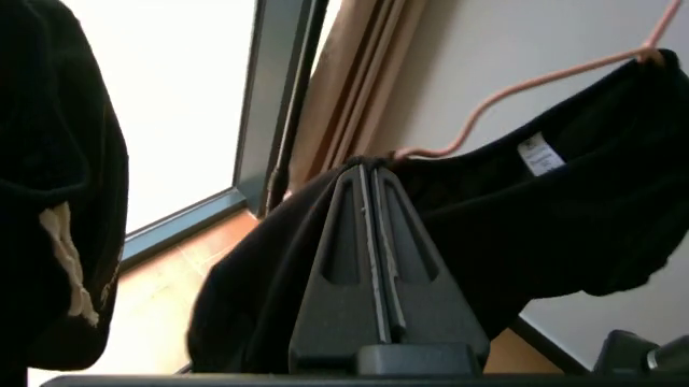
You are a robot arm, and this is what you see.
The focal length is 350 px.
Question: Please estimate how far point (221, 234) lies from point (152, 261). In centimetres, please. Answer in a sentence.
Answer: The distance is about 28 centimetres.

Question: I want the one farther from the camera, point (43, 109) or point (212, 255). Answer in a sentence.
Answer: Point (212, 255) is further away.

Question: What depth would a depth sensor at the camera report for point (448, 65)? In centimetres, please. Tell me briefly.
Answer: Approximately 124 centimetres.

